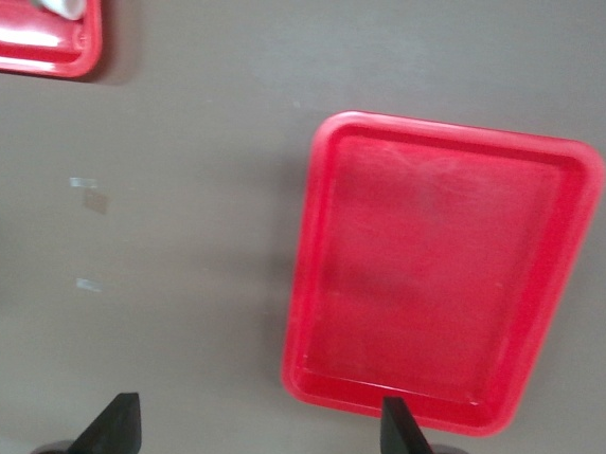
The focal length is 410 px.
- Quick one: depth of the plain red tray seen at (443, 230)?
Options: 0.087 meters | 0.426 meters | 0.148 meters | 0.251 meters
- 0.426 meters
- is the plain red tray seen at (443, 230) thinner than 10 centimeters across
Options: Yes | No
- No
